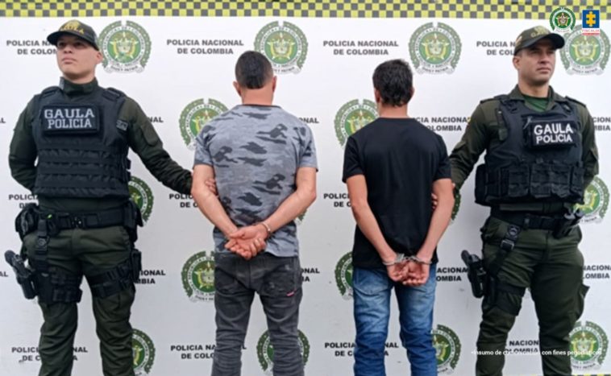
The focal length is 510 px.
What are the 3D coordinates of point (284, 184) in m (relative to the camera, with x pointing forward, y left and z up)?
(2.29, 0.09, 0.01)

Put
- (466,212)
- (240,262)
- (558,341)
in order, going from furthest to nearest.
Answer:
1. (466,212)
2. (558,341)
3. (240,262)

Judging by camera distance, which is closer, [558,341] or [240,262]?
[240,262]

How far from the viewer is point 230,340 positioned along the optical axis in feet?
7.58

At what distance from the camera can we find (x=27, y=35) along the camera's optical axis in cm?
310

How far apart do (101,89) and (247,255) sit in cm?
126

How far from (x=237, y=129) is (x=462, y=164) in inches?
53.2

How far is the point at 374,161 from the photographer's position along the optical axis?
2379 millimetres

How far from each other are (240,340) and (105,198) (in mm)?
1019

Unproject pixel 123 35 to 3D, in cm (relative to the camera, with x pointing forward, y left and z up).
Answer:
(312, 112, 94)

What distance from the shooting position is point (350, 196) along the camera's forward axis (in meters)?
2.43

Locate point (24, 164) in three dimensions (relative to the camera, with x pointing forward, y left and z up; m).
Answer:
(2.75, 1.53, 0.13)

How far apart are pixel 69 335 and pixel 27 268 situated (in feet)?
1.34

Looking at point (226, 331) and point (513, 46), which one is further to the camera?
point (513, 46)

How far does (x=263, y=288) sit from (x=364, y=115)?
1425 mm

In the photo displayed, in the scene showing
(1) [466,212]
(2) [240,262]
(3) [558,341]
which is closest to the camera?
(2) [240,262]

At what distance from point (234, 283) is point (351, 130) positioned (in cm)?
137

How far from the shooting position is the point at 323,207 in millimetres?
3260

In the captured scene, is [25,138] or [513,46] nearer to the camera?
[25,138]

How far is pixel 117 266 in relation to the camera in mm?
2607

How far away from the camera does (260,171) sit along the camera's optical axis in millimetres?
2230

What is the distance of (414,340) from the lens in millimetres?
2488

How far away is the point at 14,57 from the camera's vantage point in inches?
123
